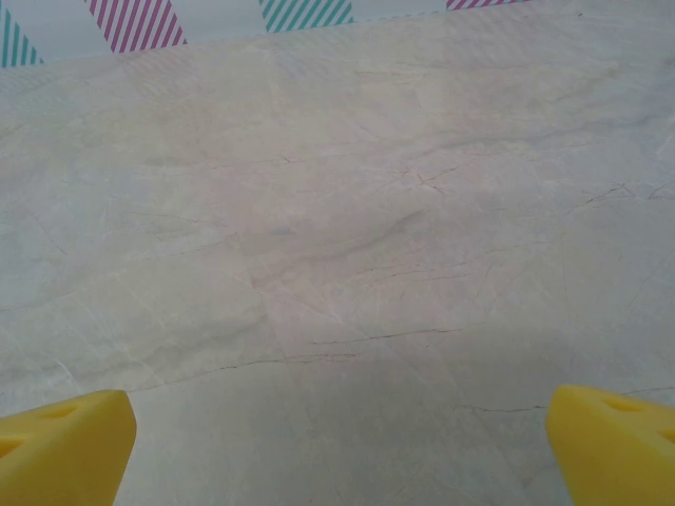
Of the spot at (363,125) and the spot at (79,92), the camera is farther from the spot at (79,92).
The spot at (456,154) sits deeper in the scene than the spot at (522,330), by 2.9 in.
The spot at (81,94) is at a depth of 14.7 in.
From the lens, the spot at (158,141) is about 11.8 in away.
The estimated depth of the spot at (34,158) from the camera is 12.4 in.
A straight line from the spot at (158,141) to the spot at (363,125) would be 5.9 in long.
